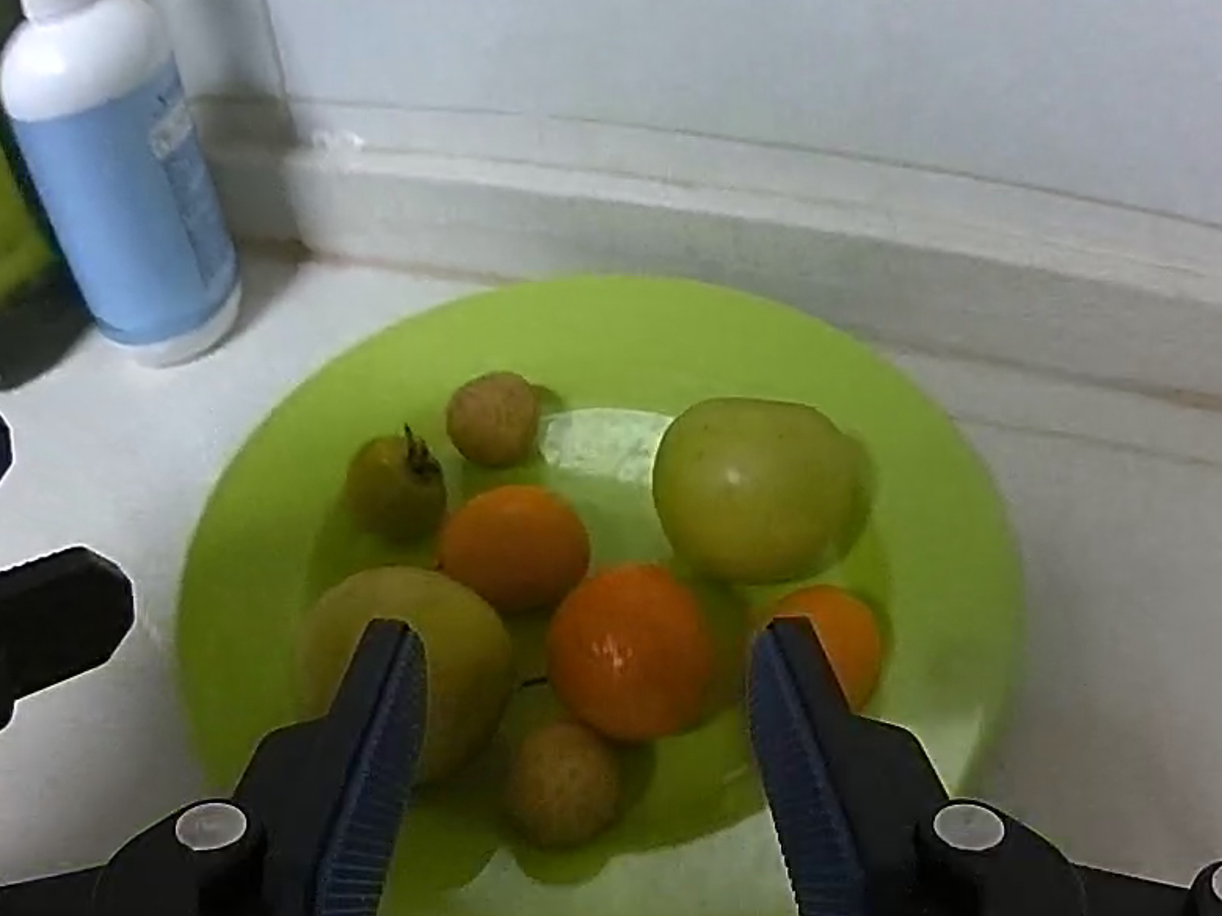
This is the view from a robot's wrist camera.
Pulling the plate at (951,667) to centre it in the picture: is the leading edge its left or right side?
Left.

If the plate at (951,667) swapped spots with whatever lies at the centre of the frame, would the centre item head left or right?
Right.

